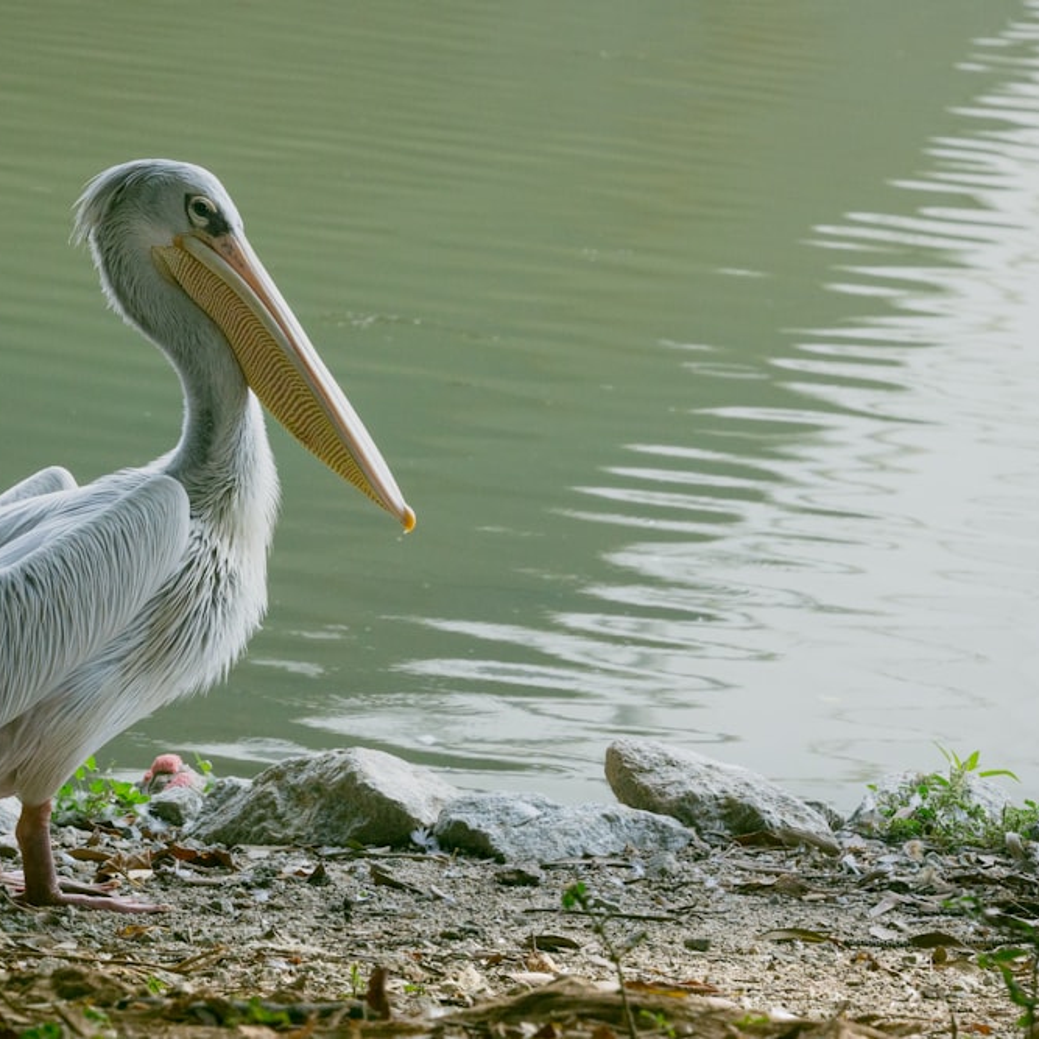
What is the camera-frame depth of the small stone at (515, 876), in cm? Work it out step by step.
Edges: (494, 877), (541, 877)
Actual size parallel to the image plane: about 9.9 cm
Apparent size = 541 - 494 = 47 px
Focal length: about 3800 px
Distance = focal length * actual size / apparent size = 3800 * 9.9 / 47 = 800.4 cm
